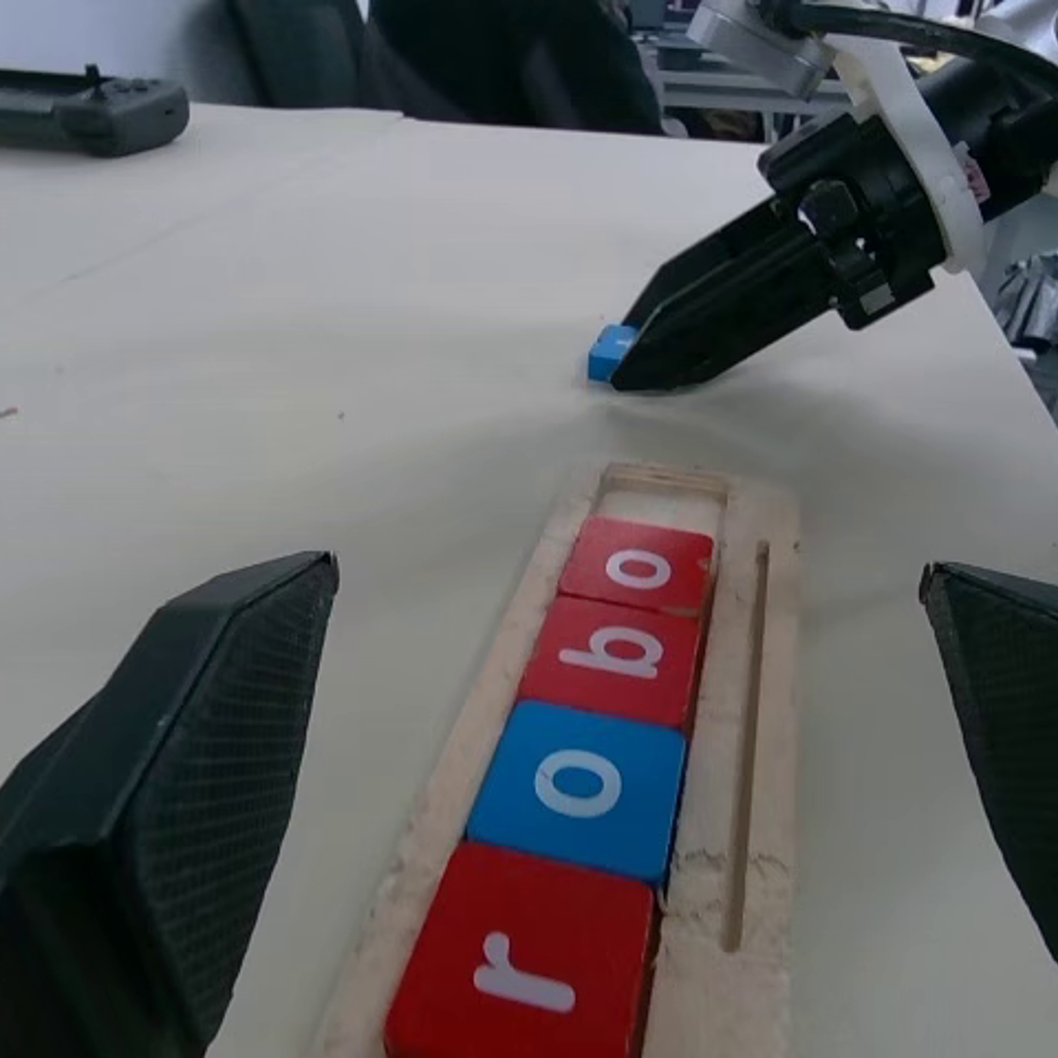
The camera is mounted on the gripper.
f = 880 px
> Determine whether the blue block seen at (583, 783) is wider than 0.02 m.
yes
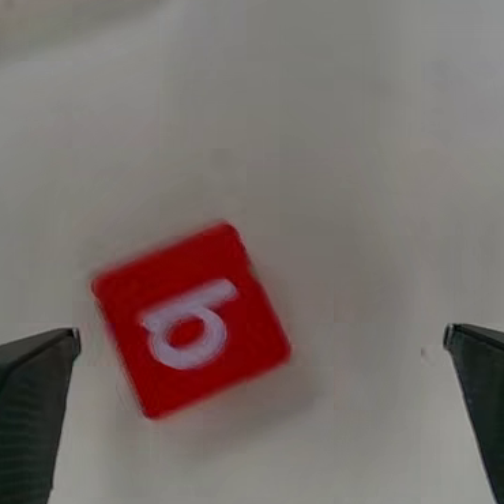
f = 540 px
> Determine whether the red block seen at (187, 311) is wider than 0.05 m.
no
